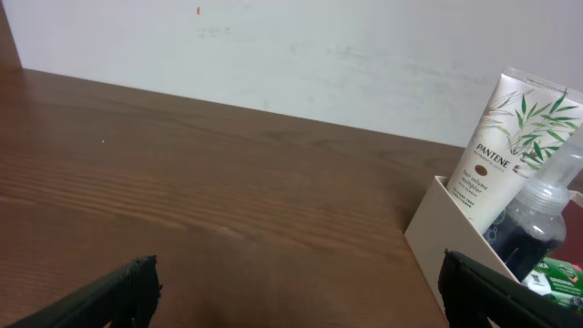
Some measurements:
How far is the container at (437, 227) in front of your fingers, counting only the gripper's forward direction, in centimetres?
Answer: Along the gripper's pointing direction, the container at (437, 227) lies ahead of the fingertips by 17 centimetres.
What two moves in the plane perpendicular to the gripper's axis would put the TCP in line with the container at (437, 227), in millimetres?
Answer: The sideways and vertical offset from the gripper's axis to the container at (437, 227) is 149 millimetres to the right and 120 millimetres down.
